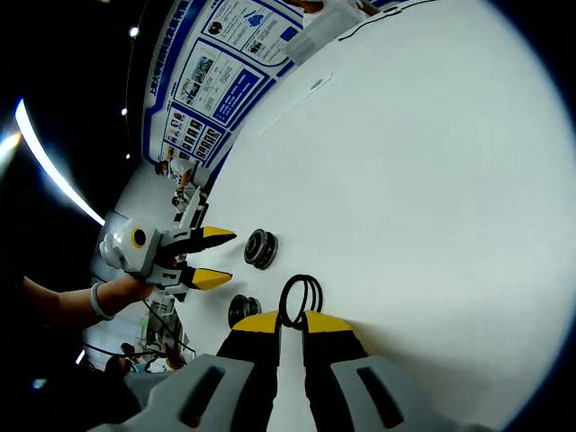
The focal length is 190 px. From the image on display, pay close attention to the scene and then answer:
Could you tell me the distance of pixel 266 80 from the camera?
5.725 feet

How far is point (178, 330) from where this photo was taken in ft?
8.12

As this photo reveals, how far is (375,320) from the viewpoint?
0.302 ft

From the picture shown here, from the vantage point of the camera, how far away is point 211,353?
224 millimetres

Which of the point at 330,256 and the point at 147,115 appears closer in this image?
the point at 330,256

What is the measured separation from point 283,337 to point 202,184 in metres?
2.50

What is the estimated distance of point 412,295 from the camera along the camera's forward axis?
0.08 m

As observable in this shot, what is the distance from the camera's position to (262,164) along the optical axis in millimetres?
376

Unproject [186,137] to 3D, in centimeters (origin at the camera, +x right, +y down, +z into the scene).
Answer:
(-179.3, -145.9, 267.1)

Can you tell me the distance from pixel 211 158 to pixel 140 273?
3.45 meters

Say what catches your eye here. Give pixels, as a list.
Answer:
- loose black rubber ring (301, 299)

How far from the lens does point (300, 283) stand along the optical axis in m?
0.15

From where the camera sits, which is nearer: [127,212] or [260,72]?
[260,72]

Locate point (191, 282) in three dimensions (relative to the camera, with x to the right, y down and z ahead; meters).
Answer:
(-0.127, 0.075, 0.209)

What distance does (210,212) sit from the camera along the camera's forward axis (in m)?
0.63

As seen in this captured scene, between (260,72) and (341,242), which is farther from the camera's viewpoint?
(260,72)

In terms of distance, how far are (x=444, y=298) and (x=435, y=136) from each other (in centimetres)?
11.1

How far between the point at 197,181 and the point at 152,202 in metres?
2.22
